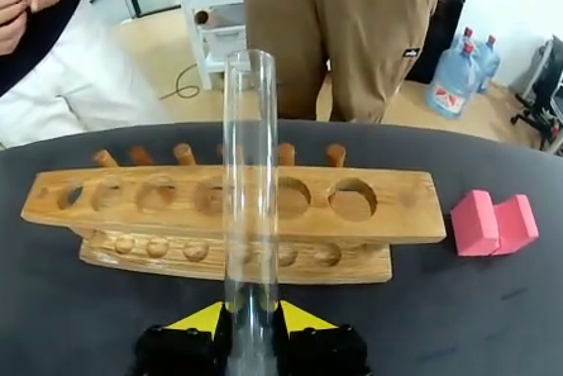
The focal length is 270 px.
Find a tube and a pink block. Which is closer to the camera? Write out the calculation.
Tube: at (248, 124), depth ≈ 9.8 cm
Pink block: at (473, 215), depth ≈ 15.6 cm
Depths: 9.8 < 15.6
Answer: tube
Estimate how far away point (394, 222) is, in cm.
10.2
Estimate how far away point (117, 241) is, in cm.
18.5
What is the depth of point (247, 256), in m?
0.097
